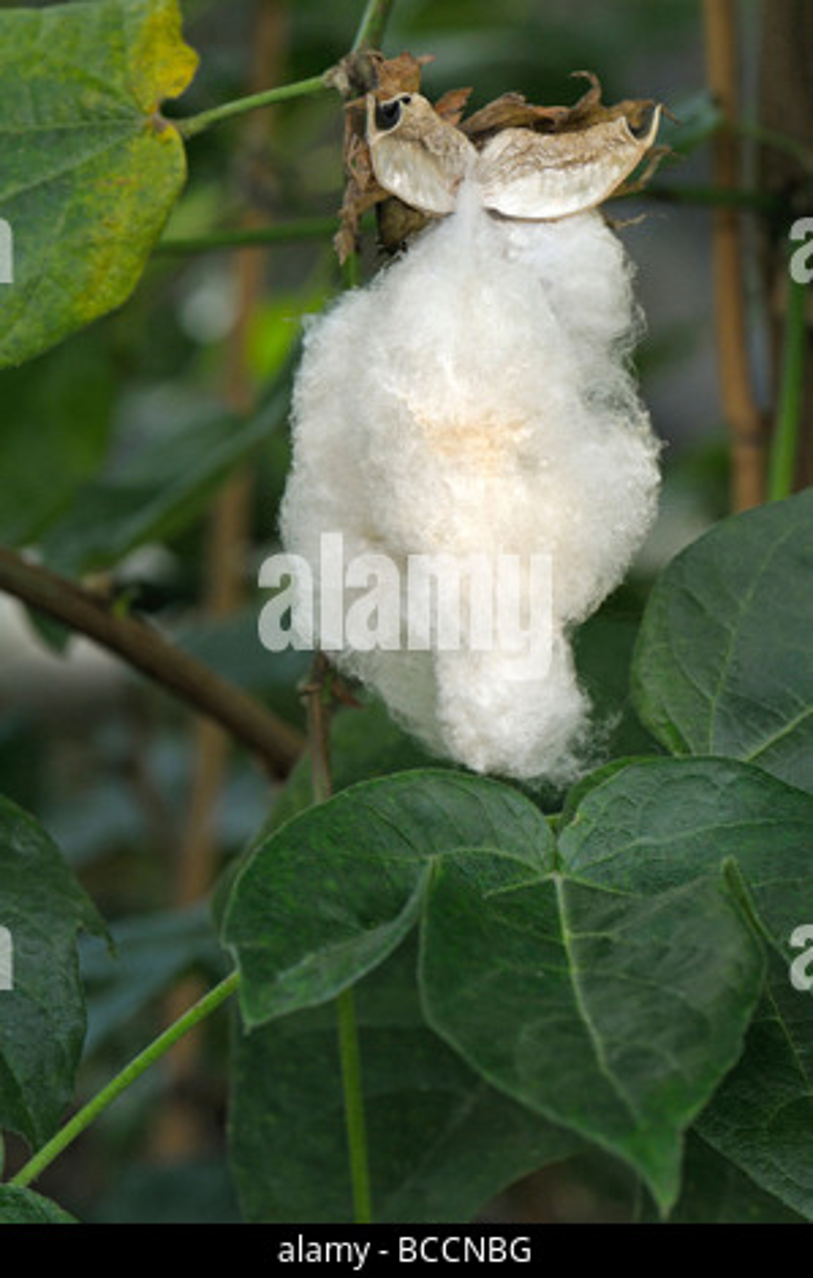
Euclidean distance point (411, 585) to the green leaf @ (507, 955) (mm) = 77
point (501, 216) distance from point (28, 311) (mm) = 81
the green leaf @ (507, 955) camera range (mm) = 372
depth to point (501, 216) (mm) = 425
point (28, 311) distance to camera (mm) = 429
